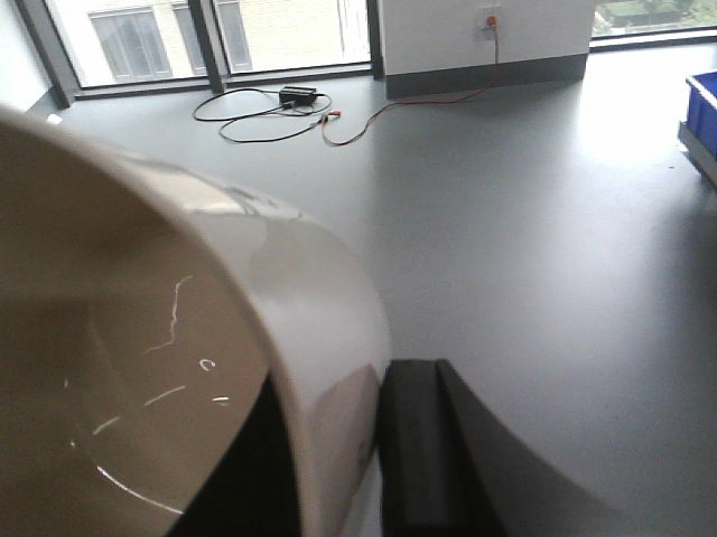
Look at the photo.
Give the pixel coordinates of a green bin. Not in view.
Estimate the camera's range to the blue crate. I need it in m. Number only. 1.51
the depth at point (392, 484), in m? Number only. 0.09
Locate a white bin and estimate the distance from the camera (m). (225, 281), 0.09 m
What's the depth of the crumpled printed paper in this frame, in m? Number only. No crumpled printed paper visible.
Tell me the distance from the viewpoint to point (146, 67). I need it in m. Number only. 2.90
